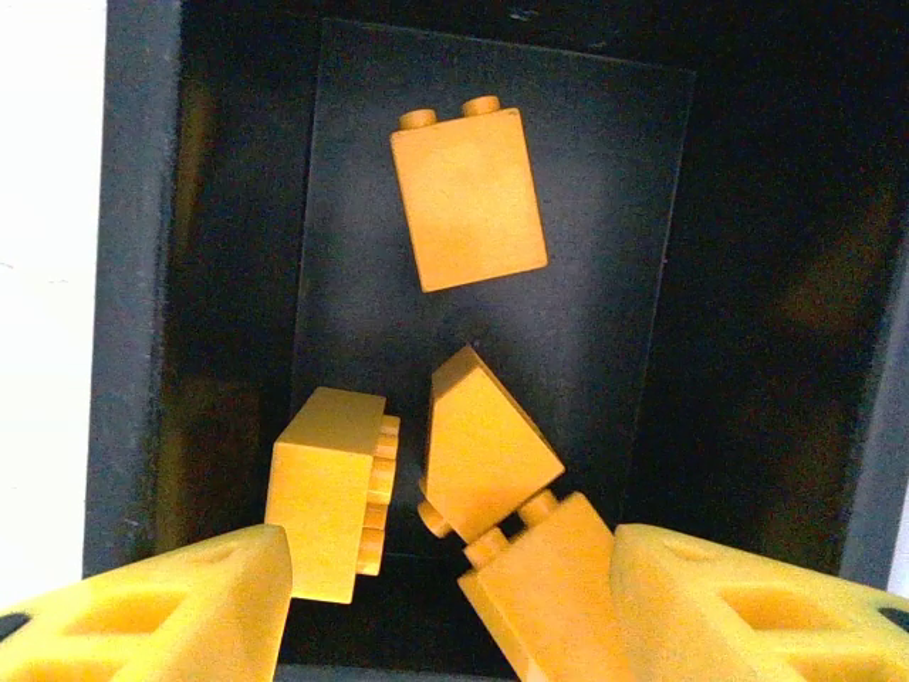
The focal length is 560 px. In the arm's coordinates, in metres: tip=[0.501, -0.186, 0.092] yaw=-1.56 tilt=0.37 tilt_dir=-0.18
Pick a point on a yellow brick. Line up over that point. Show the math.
Yellow brick: pixel (490, 458)
Spot straight below the gripper: (439, 484)
Gap right in the image ≈ 0.011 m
Gap up in the image ≈ 0.007 m
Image right, in the arm's axes = (cos(yaw), sin(yaw)) = (cos(-1.56), sin(-1.56)) = (0.011, -1.000)
Image up, in the arm's axes = (-sin(yaw), cos(yaw)) = (1.000, 0.011)
Move = gap right · image right + gap up · image up = 0.011 · (0.011, -1.000) + 0.007 · (1.000, 0.011) = (0.007, -0.011) m
New position = tip + move = (0.501, -0.186) + (0.007, -0.011) = (0.508, -0.197) m
Length of the move = √(0.007² + (-0.011)²) = 0.013 m
Lined up before the move (within 0.02 m)? 0.013 < 0.02, so yes
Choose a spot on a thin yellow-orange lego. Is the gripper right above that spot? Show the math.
Thin yellow-orange lego: pixel (465, 178)
Spot straight below the gripper: (439, 484)
Gap right in the image ≈ 0.008 m
Gap up in the image ≈ 0.071 m
Image right, in the arm's axes = (cos(yaw), sin(yaw)) = (cos(-1.56), sin(-1.56)) = (0.011, -1.000)
Image up, in the arm's axes = (-sin(yaw), cos(yaw)) = (1.000, 0.011)
Move = gap right · image right + gap up · image up = 0.008 · (0.011, -1.000) + 0.071 · (1.000, 0.011) = (0.071, -0.007) m
New position = tip + move = (0.501, -0.186) + (0.071, -0.007) = (0.572, -0.193) m
Length of the move = √(0.071² + (-0.007)²) = 0.071 m
Lined up (within 0.02 m)? 0.071 ≥ 0.02, so no
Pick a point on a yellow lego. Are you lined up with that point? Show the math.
Yellow lego: pixel (333, 461)
Spot straight below the gripper: (439, 484)
Gap right in the image ≈ -0.022 m
Gap up in the image ≈ 0.011 m
Image right, in the arm's axes = (cos(yaw), sin(yaw)) = (cos(-1.56), sin(-1.56)) = (0.011, -1.000)
Image up, in the arm's axes = (-sin(yaw), cos(yaw)) = (1.000, 0.011)
Move = gap right · image right + gap up · image up = -0.022 · (0.011, -1.000) + 0.011 · (1.000, 0.011) = (0.011, 0.022) m
New position = tip + move = (0.501, -0.186) + (0.011, 0.022) = (0.512, -0.164) m
Length of the move = √(0.011² + 0.022²) = 0.025 m
Lined up (within 0.02 m)? 0.025 ≥ 0.02, so no
